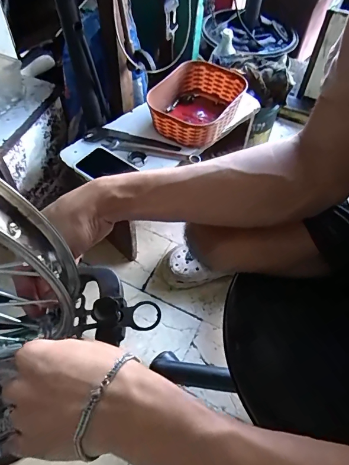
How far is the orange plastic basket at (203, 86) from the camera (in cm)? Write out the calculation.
Endpoints: (213, 63), (175, 141)
Real span: about 19.0 cm
Span in the image = sqrt((213 - 175)^2 + (141 - 63)^2) = 87 px
Focal length: about 360 px
Depth = focal length * real span / span in the image = 360 * 19.0 / 87 = 78.6 cm
